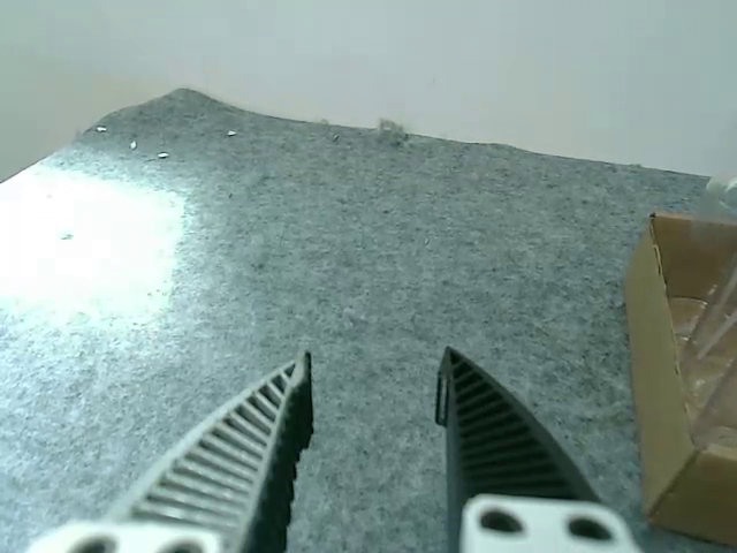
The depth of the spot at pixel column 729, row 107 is thirty-seven centimetres.
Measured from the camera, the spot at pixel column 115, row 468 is twenty centimetres away.
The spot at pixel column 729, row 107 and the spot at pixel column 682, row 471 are thirty-two centimetres apart.
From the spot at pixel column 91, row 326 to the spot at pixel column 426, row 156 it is twenty-two centimetres.
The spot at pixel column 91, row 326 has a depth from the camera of twenty-five centimetres.
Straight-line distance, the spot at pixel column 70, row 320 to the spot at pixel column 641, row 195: thirty-two centimetres.
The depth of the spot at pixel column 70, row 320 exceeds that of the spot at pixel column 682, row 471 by nine centimetres.
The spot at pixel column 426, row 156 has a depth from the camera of thirty-three centimetres.
